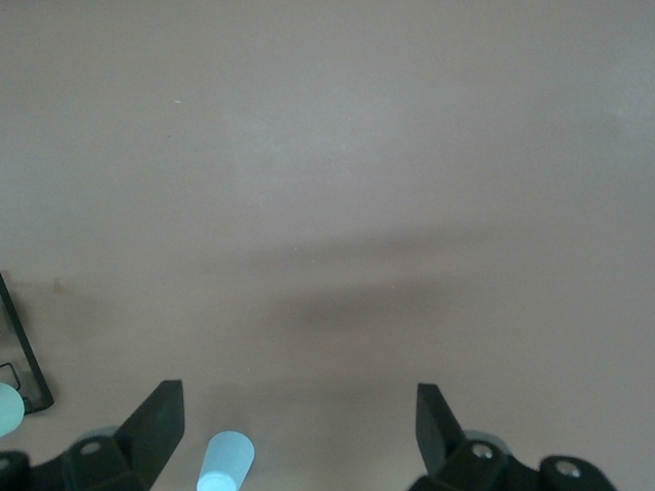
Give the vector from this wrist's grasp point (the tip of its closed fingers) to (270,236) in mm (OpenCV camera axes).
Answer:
(-75, -75, 412)

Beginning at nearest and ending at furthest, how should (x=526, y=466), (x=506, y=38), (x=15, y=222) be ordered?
(x=526, y=466), (x=506, y=38), (x=15, y=222)

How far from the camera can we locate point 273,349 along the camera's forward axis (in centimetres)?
60.4

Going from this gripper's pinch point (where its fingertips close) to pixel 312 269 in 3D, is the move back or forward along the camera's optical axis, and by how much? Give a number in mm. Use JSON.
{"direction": "forward", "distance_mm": 420}

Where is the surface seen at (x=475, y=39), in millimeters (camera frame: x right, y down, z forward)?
(196, -281, 530)

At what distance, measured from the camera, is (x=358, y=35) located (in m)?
0.530

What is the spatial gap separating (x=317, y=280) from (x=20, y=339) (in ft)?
1.518

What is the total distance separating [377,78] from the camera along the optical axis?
54.0 centimetres

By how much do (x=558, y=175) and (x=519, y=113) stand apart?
4.15 inches

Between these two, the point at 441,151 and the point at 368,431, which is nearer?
the point at 441,151

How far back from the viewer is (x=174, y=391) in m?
0.143

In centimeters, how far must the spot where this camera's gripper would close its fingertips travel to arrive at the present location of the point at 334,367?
46.2

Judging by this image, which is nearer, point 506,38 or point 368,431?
point 506,38

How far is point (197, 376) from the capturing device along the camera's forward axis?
2.007ft

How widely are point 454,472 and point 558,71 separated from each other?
0.600m

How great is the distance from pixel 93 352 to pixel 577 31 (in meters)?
0.837

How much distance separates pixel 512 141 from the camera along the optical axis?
55.2 cm

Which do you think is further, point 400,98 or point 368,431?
point 368,431

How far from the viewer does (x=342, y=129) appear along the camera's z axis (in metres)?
0.551

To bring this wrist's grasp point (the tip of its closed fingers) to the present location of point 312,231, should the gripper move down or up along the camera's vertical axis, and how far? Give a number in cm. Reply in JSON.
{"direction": "up", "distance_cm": 8.2}

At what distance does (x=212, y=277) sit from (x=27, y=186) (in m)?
0.296

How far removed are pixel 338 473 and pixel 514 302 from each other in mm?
390

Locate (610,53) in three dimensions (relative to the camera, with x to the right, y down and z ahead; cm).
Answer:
(38.0, -26.3, 53.3)

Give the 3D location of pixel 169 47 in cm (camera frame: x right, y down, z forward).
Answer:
(-21.9, -27.2, 53.4)

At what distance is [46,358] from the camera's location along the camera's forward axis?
60.8 cm

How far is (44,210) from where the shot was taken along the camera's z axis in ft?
1.876

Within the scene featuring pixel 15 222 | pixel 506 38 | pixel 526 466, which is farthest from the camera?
pixel 15 222
